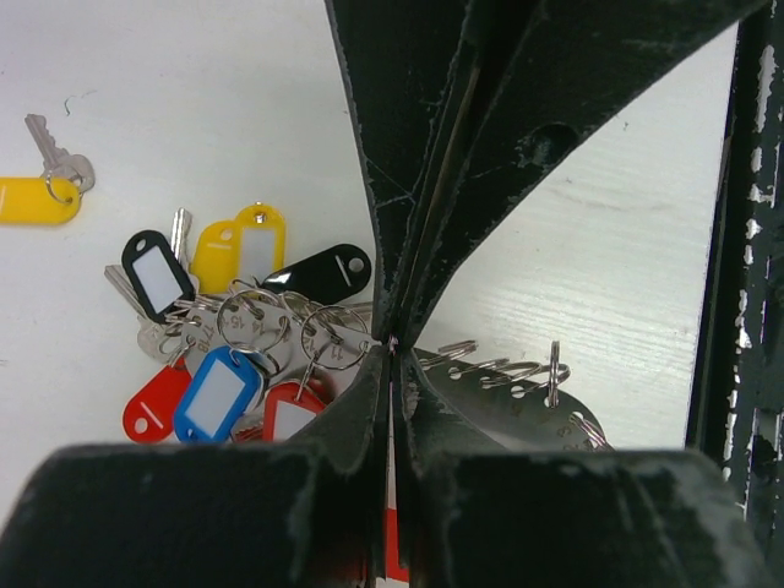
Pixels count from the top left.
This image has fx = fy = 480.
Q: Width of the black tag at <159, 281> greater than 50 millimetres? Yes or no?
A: No
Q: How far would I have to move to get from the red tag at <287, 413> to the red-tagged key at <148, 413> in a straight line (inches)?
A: Approximately 2.8 inches
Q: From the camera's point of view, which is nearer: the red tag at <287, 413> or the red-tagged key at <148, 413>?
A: The red tag
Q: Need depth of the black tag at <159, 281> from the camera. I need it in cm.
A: Approximately 20.4 centimetres
